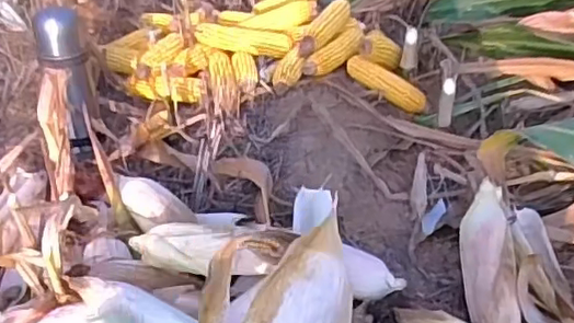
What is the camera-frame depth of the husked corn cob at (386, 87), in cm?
140.8
